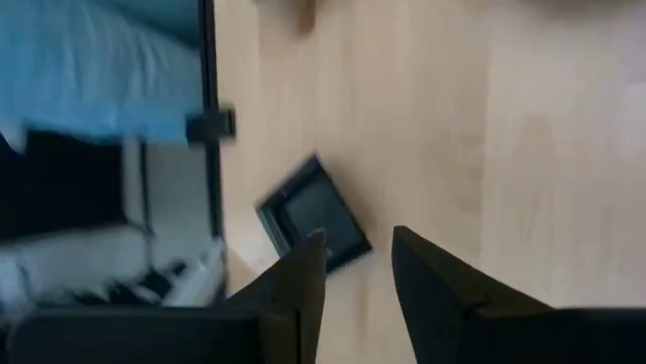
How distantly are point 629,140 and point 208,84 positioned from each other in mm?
239

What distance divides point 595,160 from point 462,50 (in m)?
0.069

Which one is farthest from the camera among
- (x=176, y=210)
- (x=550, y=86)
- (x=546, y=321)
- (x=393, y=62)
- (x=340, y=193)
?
(x=176, y=210)

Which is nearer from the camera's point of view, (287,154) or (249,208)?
(287,154)

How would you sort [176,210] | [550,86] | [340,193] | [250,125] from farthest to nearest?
[176,210] > [250,125] > [340,193] > [550,86]

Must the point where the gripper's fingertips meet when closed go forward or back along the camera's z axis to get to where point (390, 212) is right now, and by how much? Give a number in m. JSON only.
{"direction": "forward", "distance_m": 0.065}

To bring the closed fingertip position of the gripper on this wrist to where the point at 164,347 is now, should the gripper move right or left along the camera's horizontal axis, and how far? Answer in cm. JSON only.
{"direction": "left", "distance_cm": 2.8}

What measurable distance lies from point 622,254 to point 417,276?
0.322ft

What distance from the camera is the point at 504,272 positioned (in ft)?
0.478

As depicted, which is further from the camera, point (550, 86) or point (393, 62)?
point (393, 62)

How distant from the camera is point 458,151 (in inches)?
5.95

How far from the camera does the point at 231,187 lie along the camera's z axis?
0.799 feet

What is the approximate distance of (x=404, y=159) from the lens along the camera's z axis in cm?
16.6

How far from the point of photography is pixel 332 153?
0.623ft

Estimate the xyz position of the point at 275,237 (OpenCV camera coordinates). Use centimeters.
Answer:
(-3.1, 3.3, 20.5)

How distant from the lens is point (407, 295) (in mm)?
89

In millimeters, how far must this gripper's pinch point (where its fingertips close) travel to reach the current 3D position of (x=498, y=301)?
54

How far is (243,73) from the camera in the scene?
0.730ft

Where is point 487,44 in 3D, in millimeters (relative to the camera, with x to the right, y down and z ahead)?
(70, -60, 140)

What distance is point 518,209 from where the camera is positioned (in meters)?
0.140

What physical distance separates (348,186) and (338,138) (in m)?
0.028

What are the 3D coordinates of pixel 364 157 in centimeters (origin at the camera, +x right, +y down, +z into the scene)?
(2.2, -1.5, 17.9)

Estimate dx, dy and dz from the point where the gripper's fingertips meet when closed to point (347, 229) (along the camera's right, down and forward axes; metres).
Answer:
(0.002, 0.006, 0.072)

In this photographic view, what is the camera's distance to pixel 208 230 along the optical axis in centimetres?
26.3

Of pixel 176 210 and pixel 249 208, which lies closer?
pixel 249 208

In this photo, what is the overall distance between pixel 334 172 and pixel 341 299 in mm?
77
